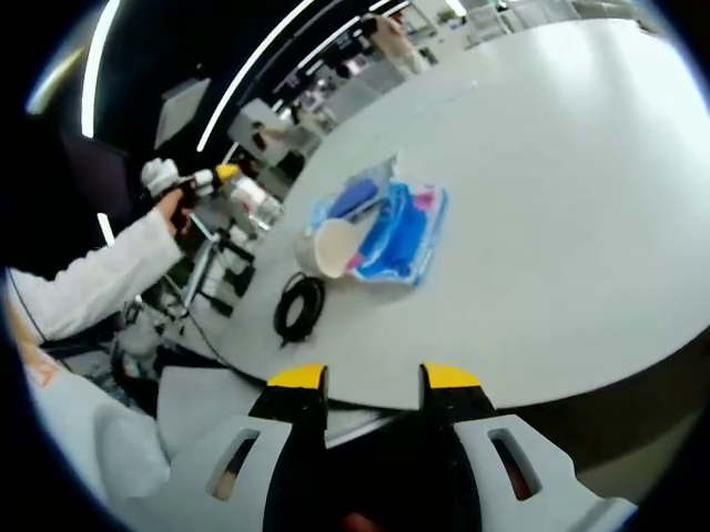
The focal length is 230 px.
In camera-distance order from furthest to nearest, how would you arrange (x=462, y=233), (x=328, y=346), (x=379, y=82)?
1. (x=379, y=82)
2. (x=328, y=346)
3. (x=462, y=233)

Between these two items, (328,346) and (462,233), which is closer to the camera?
(462,233)

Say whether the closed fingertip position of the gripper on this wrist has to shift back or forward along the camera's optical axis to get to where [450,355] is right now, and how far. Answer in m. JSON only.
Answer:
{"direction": "forward", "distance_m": 0.034}

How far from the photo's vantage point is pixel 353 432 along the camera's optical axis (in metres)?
0.15

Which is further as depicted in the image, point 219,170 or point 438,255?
point 219,170

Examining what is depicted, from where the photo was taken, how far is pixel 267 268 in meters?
0.55

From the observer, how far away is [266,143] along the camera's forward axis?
9.873ft

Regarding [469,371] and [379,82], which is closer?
[469,371]

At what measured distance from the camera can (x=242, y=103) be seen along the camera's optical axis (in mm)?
2958

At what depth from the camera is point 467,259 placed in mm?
199

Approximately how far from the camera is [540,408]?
0.311 feet

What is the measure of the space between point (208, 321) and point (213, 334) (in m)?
0.11

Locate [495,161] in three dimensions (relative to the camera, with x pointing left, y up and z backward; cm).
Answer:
(-15.4, 11.8, -23.6)

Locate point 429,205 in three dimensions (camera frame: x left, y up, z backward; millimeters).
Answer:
(-72, 63, -263)

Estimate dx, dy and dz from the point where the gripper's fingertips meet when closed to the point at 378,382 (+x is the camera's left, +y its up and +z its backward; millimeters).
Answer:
(1, -54, -60)

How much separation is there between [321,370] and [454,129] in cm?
40.1

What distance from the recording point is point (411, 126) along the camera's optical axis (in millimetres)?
460

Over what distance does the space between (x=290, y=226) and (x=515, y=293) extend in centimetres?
56.5

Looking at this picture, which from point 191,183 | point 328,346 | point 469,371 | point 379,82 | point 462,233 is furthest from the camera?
point 379,82

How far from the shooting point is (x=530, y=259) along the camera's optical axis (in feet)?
0.51

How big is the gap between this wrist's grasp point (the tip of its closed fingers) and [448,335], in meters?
0.07

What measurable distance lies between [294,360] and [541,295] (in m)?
0.29

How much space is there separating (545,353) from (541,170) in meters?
0.18

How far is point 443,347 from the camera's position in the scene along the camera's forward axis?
0.555 feet

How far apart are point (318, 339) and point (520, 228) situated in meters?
0.25

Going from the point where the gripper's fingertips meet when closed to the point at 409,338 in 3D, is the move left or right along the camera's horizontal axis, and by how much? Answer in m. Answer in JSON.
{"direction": "right", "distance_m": 0.025}

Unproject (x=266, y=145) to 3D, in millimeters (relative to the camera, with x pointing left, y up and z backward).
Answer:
(1522, 1720, -3027)
